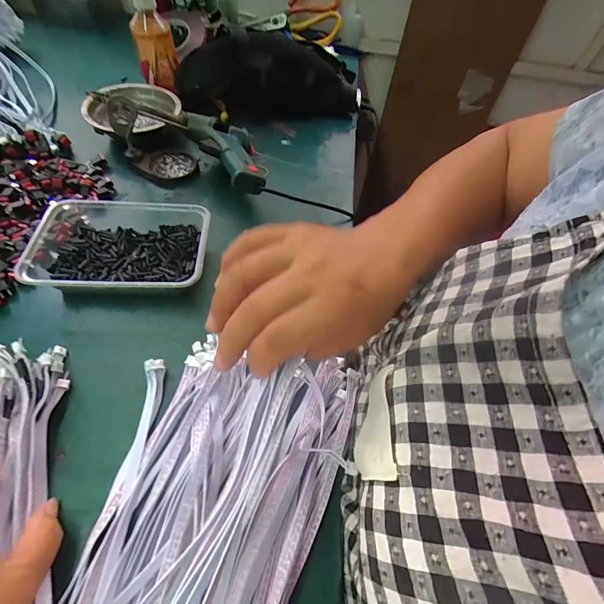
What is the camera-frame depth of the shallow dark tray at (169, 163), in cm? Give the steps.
Edge pixels: (133, 165), (198, 165)
Actual size across the line of sight ≈ 8.9 cm
Apparent size = 198 - 133 = 65 px
Focal length ≈ 330 px
Distance from the camera = focal length · actual size / apparent size = 330 · 8.9 / 65 = 45.2 cm
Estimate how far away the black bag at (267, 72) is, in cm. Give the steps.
Edge pixels: (175, 86), (356, 87)
Actual size across the line of sight ≈ 28.4 cm
Apparent size = √((356 - 175)² + (87 - 86)²) = 181 px
Distance from the camera = focal length · actual size / apparent size = 330 · 28.4 / 181 = 51.8 cm
